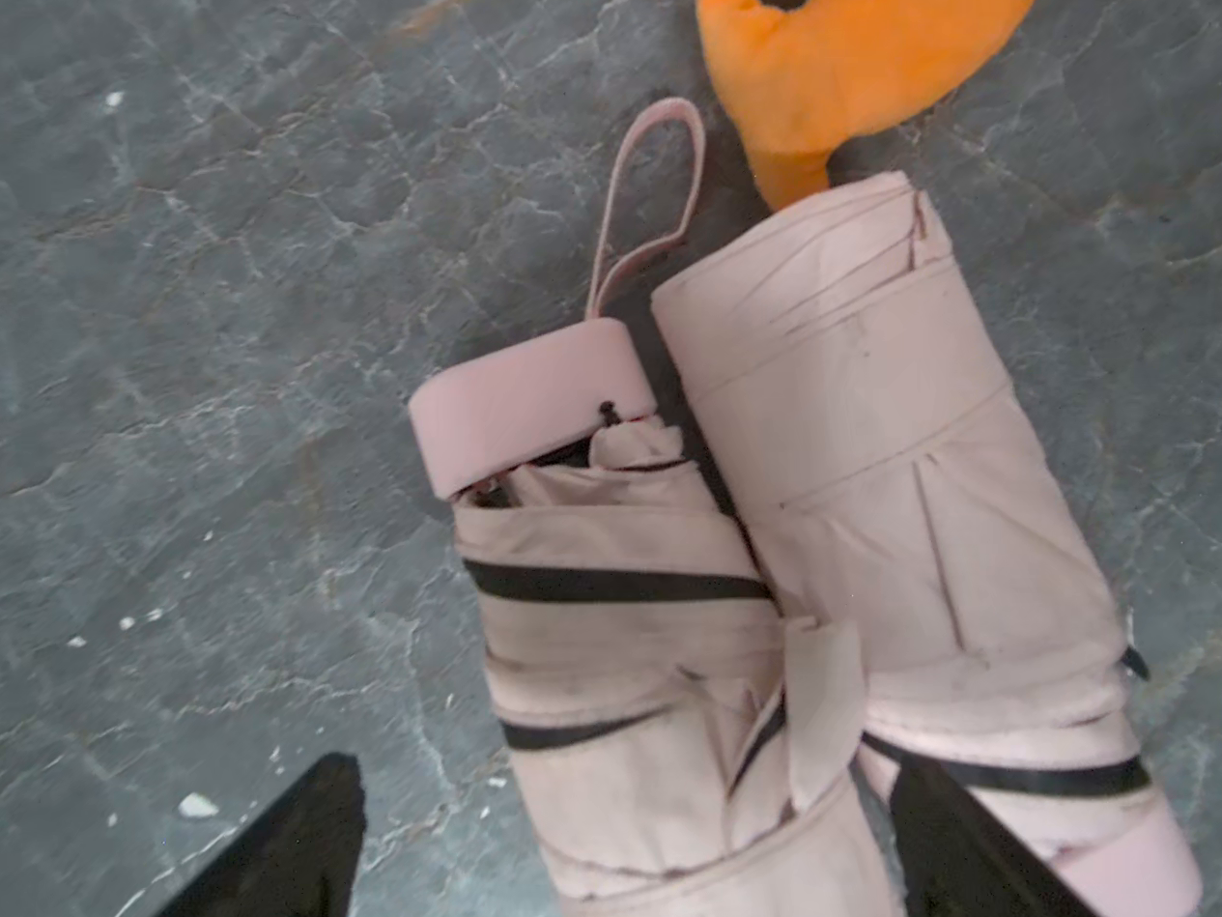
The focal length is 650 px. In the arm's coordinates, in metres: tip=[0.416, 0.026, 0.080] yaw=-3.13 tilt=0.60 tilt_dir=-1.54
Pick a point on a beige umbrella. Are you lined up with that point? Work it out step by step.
Beige umbrella: pixel (847, 386)
Spot straight below the gripper: (666, 730)
Offset right in the picture ≈ 0.035 m
Offset up in the picture ≈ 0.060 m
Picture right, in the arm's axes = (cos(yaw), sin(yaw)) = (cos(-3.13), sin(-3.13)) = (-1.000, -0.012)
Picture up, in the arm's axes = (-sin(yaw), cos(yaw)) = (0.012, -1.000)
Move = offset right · picture right + offset up · picture up = 0.035 · (-1.000, -0.012) + 0.060 · (0.012, -1.000) = (-0.034, -0.060) m
New position = tip + move = (0.416, 0.026) + (-0.034, -0.060) = (0.382, -0.034) m
Length of the move = √((-0.034)² + (-0.060)²) = 0.069 m
Lined up (within 0.02 m)? 0.069 ≥ 0.02, so no
